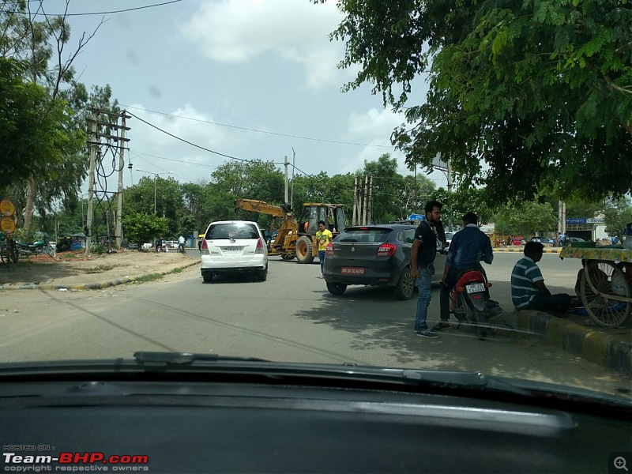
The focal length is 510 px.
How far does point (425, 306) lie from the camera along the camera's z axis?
24.3 feet

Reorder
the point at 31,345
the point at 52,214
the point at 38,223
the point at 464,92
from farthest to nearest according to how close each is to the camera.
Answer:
the point at 38,223 > the point at 52,214 > the point at 31,345 > the point at 464,92

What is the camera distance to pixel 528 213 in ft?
177

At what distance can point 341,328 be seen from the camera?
7.99 meters

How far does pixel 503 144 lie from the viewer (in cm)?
852

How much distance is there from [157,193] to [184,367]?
74.7 meters

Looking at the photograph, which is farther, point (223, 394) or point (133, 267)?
point (133, 267)

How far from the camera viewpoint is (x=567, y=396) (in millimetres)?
1867

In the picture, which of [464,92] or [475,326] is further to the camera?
[475,326]

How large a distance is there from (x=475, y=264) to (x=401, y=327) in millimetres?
1520

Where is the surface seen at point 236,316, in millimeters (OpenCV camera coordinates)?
(-1408, 1408, 9023)

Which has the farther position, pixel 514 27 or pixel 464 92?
pixel 464 92

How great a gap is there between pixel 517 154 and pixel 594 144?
1913 millimetres

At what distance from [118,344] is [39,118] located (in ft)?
38.4

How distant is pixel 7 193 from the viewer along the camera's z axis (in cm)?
3725

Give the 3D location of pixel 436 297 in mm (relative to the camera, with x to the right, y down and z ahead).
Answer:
(2798, 1404, 11820)

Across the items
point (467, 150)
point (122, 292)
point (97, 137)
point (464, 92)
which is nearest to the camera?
point (464, 92)

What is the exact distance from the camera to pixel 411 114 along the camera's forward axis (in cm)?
807

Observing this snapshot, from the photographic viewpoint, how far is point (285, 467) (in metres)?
1.43

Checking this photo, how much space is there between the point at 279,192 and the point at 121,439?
6461 cm

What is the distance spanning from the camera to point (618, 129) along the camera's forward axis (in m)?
6.38

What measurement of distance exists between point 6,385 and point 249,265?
1287 cm

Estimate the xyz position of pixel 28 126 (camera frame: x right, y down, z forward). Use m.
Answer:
(-8.60, -3.29, 15.20)
